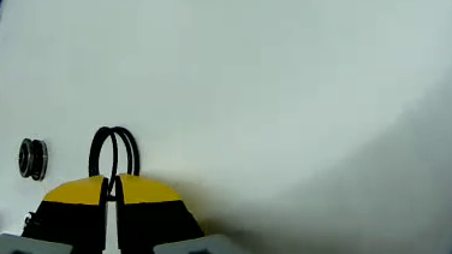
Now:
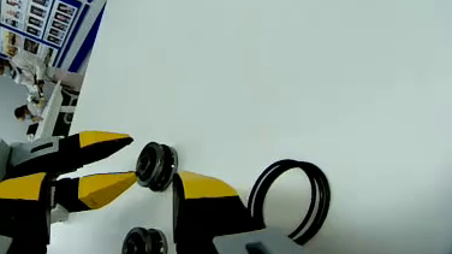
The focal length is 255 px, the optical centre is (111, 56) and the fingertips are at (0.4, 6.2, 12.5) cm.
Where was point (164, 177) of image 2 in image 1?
[36, 166]
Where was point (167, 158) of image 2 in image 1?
[37, 150]
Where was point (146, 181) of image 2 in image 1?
[24, 171]
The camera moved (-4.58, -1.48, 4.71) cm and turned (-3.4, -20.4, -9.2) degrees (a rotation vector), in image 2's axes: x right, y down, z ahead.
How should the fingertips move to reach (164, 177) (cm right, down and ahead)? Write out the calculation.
In image 1: (36, 166)
Lens distortion: too large to triangulate
Depth by eye ≈ 18.9 cm
Right of the camera ≈ 4.3 cm
Down from the camera ≈ 9.9 cm
Offset = (right, down, depth) − fingertips = (4.3, 9.9, 18.9) − (0.4, 6.2, 12.5) = (3.9, 3.7, 6.4) cm
Would closing now pinch that exact spot? no
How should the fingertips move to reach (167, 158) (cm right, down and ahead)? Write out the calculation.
In image 1: (37, 150)
Lens distortion: too large to triangulate
Depth by eye ≈ 19.4 cm
Right of the camera ≈ 4.6 cm
Down from the camera ≈ 8.4 cm
Offset = (right, down, depth) − fingertips = (4.6, 8.4, 19.4) − (0.4, 6.2, 12.5) = (4.2, 2.2, 6.9) cm
Would closing now pinch that exact spot? no
